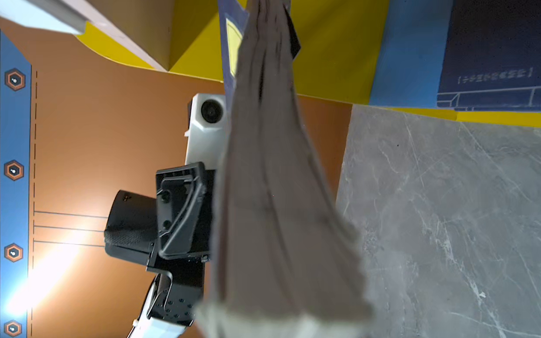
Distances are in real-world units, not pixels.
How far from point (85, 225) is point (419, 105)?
2.475 ft

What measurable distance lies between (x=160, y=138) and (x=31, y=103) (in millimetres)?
298

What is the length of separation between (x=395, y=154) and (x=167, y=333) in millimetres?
461

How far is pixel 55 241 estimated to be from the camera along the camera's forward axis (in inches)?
27.10

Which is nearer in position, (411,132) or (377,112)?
(411,132)

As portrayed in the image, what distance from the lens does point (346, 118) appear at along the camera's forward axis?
755mm

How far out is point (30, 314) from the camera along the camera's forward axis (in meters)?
0.704

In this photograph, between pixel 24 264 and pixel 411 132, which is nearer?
pixel 411 132

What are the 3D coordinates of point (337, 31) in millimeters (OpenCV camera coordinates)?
(81, -159, 371)

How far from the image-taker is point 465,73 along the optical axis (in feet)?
0.735

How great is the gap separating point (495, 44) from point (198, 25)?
27.6 centimetres

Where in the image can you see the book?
[268, 186]

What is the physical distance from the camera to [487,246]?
378 mm

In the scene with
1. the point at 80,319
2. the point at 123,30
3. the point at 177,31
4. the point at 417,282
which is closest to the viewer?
the point at 123,30

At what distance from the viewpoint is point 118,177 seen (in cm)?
69.6

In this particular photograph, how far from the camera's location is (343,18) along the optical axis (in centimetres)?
37.0

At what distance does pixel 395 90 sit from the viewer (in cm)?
34.6

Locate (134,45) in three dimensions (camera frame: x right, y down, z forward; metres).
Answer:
(-0.084, -0.071, 0.172)
